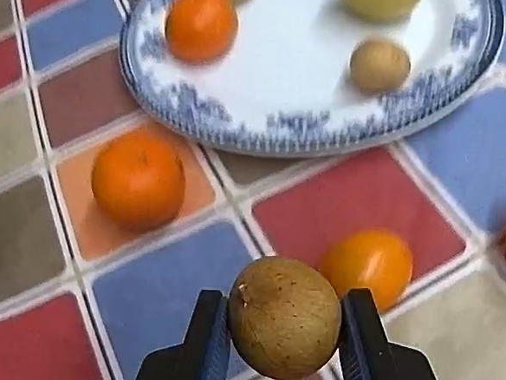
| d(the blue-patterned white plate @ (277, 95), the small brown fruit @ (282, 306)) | 171 mm |
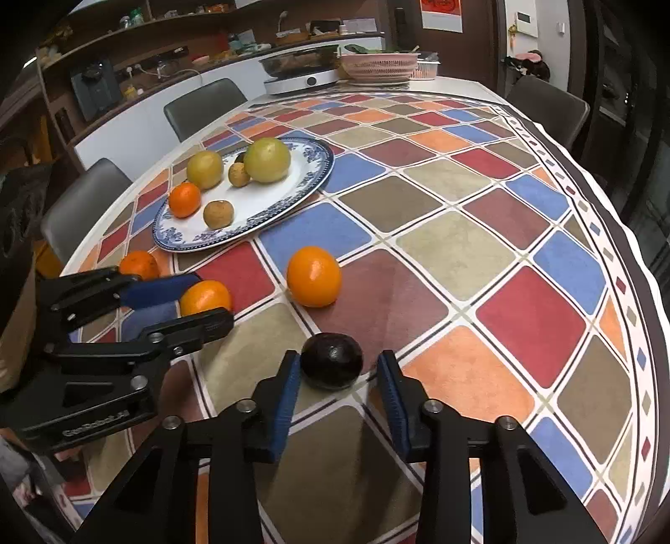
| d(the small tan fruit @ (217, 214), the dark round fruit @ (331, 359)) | 167 mm |
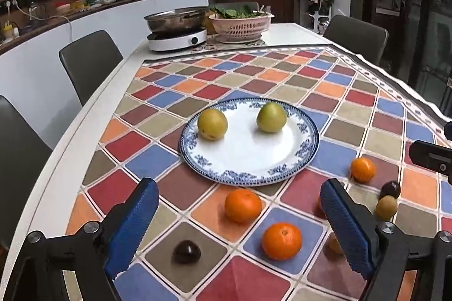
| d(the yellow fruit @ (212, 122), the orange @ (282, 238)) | 204 mm |
